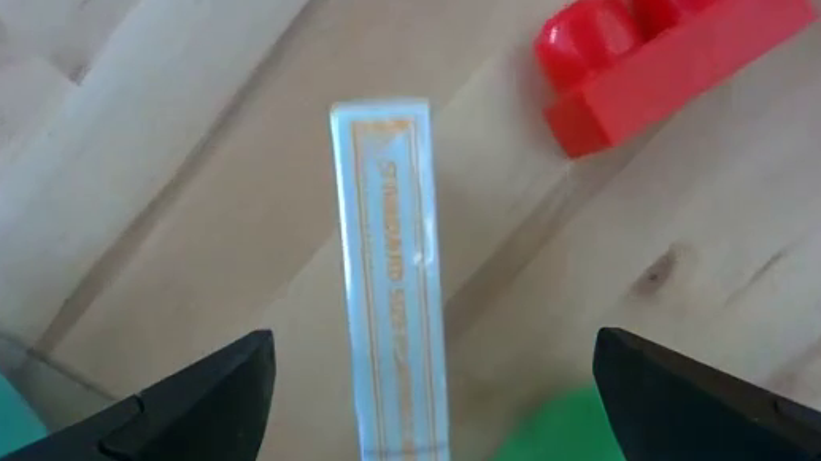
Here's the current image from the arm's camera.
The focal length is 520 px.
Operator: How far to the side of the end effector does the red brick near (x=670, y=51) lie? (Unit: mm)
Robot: Right: 61 millimetres.
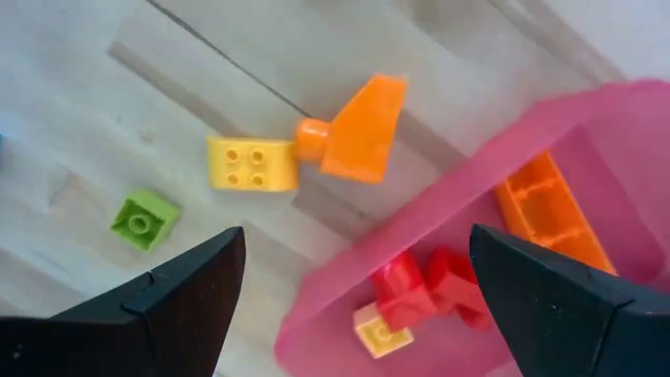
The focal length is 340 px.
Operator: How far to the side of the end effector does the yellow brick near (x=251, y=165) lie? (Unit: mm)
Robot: Left: 63 millimetres.
